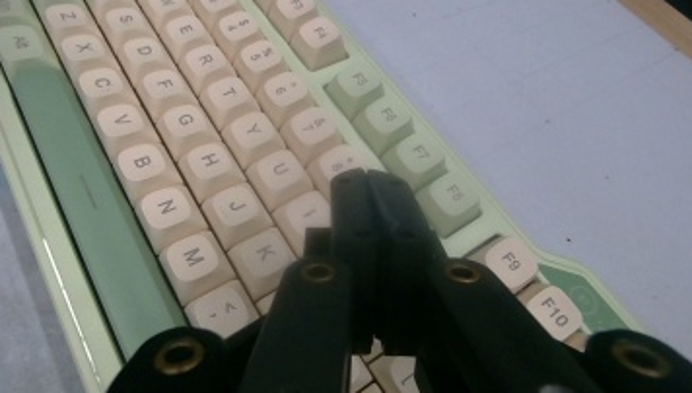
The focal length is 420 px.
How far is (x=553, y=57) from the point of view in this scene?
265 mm

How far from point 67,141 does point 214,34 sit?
7.2 cm

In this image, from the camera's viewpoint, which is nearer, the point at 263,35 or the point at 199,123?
the point at 199,123

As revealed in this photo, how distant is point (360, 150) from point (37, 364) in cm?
12.4

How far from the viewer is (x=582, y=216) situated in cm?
20.4

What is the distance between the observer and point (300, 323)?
0.203ft

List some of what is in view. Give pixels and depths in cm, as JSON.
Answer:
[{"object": "keyboard", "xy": [164, 146], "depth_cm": 14.4}]

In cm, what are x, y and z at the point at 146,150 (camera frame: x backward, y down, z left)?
(-13.7, -1.5, 6.6)

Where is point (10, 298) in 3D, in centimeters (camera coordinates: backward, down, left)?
(-13.2, 3.3, 10.9)

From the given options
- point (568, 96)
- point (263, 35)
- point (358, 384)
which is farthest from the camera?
point (568, 96)

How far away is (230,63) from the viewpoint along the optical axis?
0.550 ft

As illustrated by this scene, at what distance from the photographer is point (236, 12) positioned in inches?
6.76

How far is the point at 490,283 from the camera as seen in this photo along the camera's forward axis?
0.237 ft

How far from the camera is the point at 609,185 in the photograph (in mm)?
219

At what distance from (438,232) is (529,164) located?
3.77 inches

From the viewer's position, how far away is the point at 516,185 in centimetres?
20.5

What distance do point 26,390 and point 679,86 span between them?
0.371 m

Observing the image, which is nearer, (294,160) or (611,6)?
(294,160)
